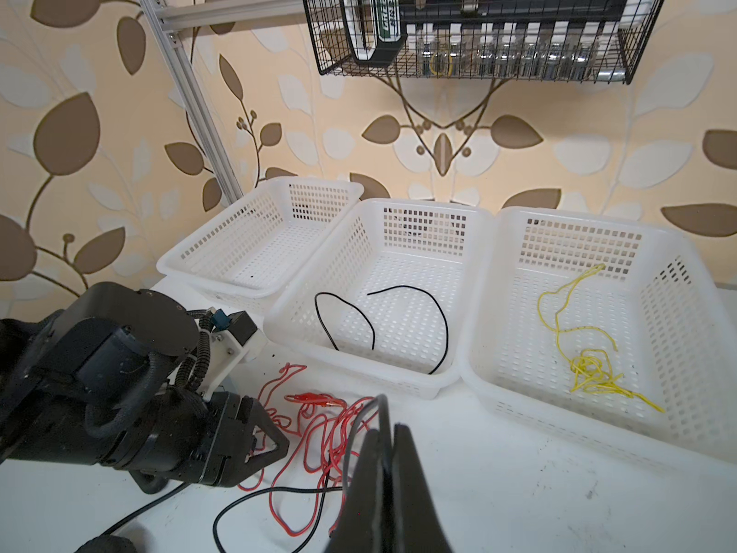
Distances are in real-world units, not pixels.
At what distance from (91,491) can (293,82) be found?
0.675m

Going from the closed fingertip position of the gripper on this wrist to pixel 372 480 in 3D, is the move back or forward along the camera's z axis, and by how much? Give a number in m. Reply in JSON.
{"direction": "back", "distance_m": 0.023}

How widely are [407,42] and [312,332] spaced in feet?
1.275

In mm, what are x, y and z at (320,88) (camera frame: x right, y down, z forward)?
(-92, -347, 607)

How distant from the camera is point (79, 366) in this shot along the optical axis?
19.9cm

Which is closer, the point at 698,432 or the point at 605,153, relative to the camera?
the point at 698,432

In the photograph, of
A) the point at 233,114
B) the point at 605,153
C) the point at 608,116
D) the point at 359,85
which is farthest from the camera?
the point at 233,114

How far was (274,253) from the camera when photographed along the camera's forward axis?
705 mm

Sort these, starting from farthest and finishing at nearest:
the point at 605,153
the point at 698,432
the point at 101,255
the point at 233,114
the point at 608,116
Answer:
the point at 233,114 > the point at 101,255 > the point at 605,153 > the point at 608,116 > the point at 698,432

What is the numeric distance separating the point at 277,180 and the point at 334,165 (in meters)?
0.153

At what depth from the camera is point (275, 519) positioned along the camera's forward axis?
0.346 m

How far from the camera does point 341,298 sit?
54.3 cm

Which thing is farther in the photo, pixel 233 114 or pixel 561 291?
pixel 233 114

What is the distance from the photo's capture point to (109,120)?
0.634m

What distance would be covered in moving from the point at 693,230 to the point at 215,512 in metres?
0.773

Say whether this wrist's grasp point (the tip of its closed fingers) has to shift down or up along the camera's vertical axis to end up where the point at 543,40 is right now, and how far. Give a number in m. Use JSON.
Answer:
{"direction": "up", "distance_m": 0.272}

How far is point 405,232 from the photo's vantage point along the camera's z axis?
0.615m

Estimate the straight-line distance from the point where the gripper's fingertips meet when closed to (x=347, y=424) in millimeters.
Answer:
340

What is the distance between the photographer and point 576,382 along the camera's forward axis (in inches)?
15.00

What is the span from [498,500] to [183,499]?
0.355 meters

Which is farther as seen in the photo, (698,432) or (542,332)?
(542,332)

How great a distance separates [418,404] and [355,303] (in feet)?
0.672

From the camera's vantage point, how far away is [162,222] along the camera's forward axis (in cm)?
76.1

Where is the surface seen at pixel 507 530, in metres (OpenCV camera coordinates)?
(0.139, 0.236, 0.305)

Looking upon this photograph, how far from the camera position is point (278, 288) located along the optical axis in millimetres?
465

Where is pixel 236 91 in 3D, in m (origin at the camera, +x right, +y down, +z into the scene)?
(-0.294, -0.387, 0.703)

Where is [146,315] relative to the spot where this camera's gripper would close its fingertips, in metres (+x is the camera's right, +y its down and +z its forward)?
(-0.151, -0.024, 0.119)
